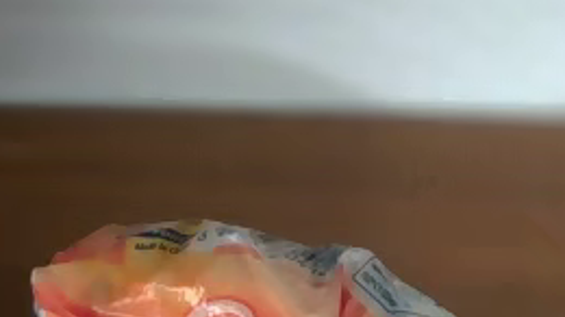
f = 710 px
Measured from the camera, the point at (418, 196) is 57 cm away.
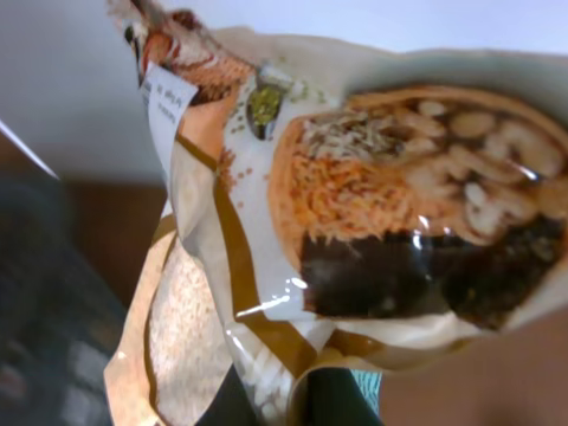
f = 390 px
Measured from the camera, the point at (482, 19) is 39 cm away.
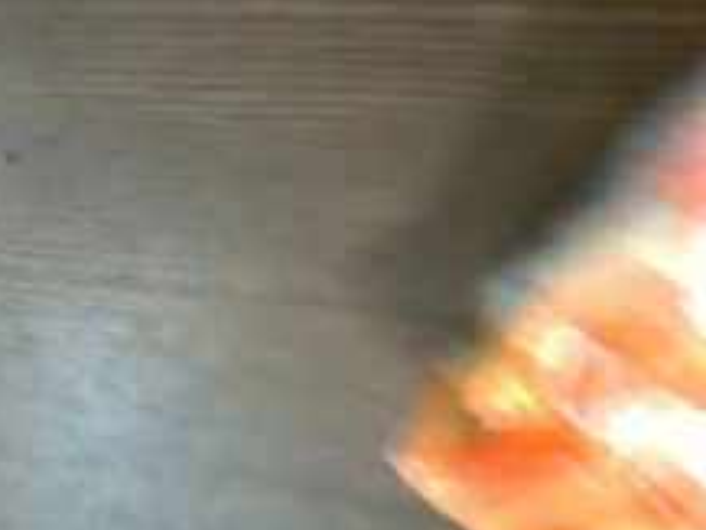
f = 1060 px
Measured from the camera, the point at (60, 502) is 21 cm away.
